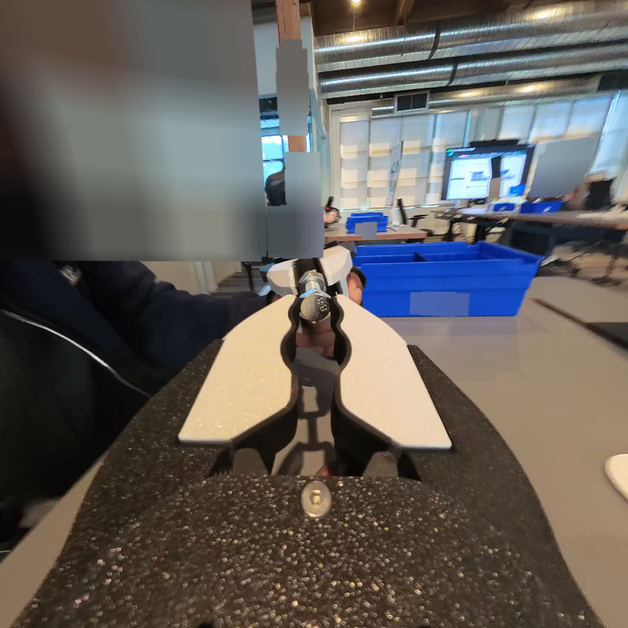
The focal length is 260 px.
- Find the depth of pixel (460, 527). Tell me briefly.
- 4.7 cm.
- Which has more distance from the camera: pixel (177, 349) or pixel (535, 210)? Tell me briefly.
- Pixel (535, 210), it's more distant.
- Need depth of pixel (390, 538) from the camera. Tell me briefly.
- Roughly 4.5 cm.
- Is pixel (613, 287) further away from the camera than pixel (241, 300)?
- Yes.
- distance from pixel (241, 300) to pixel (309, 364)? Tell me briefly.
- Approximately 13.5 cm.
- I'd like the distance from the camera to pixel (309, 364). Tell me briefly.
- I'd estimate 35.7 cm.
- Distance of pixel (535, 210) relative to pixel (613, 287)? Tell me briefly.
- I get 114.4 cm.
